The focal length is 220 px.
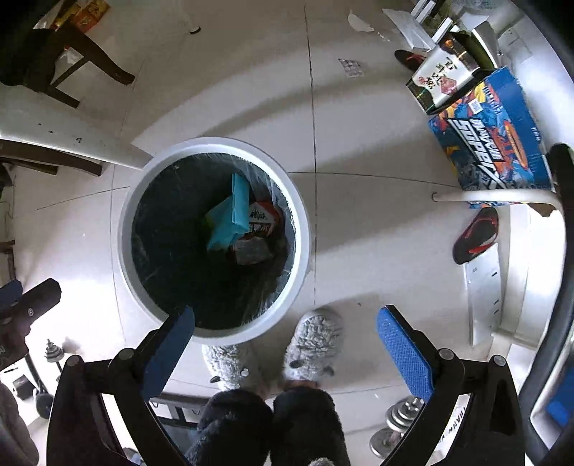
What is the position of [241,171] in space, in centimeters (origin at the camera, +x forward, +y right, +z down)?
(27.9, -5.7, -9.8)

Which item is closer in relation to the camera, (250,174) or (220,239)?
(250,174)

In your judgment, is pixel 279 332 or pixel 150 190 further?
pixel 279 332

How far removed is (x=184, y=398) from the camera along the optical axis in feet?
1.72

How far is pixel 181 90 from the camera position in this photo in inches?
18.60

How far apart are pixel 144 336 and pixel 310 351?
0.49 meters

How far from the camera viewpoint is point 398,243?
483mm

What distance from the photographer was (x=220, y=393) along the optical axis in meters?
0.40

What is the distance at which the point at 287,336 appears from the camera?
507mm

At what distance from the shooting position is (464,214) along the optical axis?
469 millimetres

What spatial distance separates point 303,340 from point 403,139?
0.55 meters

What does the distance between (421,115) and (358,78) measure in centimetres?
20.6

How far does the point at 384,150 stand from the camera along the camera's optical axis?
1.537 feet

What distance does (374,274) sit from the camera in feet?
1.61

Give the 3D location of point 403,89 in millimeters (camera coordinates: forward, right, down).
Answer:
(450, 343, -449)

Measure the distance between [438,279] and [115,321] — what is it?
97.5 centimetres

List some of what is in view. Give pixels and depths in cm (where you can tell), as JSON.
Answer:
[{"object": "blue bag", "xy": [230, 212]}, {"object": "red-black slipper", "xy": [477, 229]}, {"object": "red-and-white snack packet", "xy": [262, 220], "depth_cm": 33.3}]

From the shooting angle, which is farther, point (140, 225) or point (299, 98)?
point (299, 98)
